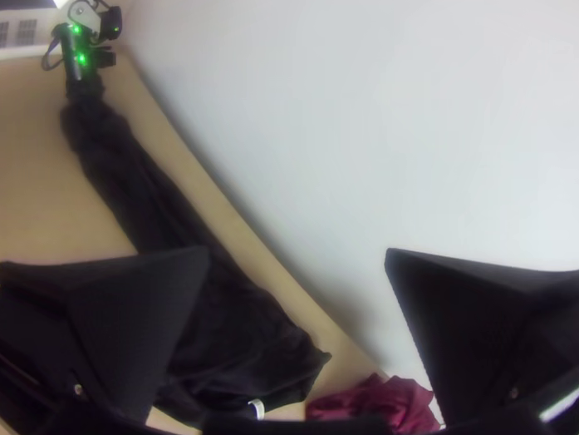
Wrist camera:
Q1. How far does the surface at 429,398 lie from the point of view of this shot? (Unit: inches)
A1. 15 inches

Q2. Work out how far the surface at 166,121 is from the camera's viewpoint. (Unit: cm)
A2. 61 centimetres

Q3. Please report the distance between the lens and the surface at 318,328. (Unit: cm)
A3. 52 centimetres

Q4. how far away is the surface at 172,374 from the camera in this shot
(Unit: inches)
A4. 12 inches

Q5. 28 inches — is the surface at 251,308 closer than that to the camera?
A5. yes

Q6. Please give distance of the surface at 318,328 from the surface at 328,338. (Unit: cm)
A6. 3 centimetres

